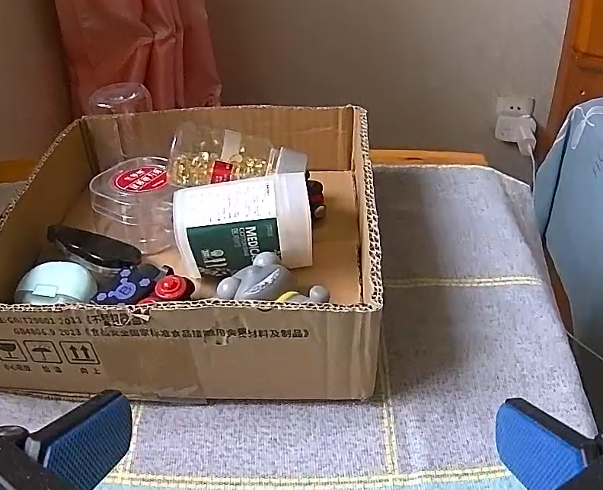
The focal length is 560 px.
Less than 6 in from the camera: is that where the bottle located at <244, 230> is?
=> no
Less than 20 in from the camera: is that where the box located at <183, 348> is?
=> yes
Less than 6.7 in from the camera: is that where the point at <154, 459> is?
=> no
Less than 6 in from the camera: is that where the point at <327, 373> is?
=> no
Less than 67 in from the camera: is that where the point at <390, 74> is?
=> yes
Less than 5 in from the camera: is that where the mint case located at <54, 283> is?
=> no
